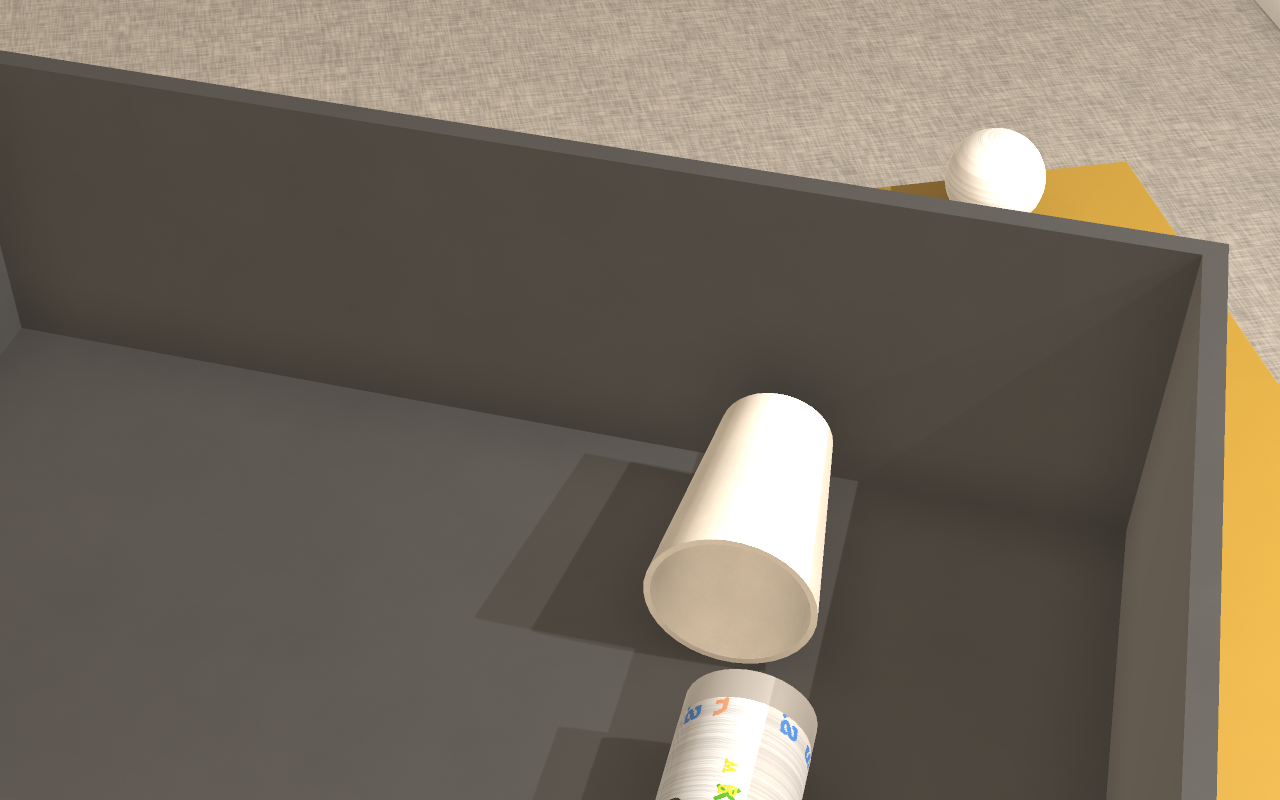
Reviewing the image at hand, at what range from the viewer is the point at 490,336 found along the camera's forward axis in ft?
3.047

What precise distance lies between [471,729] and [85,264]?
0.332 m

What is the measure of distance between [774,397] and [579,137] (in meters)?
1.652

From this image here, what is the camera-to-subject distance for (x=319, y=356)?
0.966 meters

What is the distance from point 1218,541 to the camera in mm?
675

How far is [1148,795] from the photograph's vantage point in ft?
2.192

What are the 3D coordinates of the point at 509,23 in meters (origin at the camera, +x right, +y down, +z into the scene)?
(-0.186, -0.535, 2.697)

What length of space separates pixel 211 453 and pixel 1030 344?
0.400 m

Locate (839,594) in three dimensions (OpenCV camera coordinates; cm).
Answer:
(9.2, 9.0, 87.7)

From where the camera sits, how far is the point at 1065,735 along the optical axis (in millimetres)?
819

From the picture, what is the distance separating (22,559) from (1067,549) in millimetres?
491

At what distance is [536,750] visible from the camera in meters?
0.807

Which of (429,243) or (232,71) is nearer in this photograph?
(429,243)

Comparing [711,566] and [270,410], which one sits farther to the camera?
[270,410]

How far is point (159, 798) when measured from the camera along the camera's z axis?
30.90 inches

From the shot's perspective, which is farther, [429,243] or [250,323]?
[250,323]

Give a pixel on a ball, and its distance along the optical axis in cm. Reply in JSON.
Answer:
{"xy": [996, 171], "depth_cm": 105.5}

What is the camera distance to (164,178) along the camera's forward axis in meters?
0.912
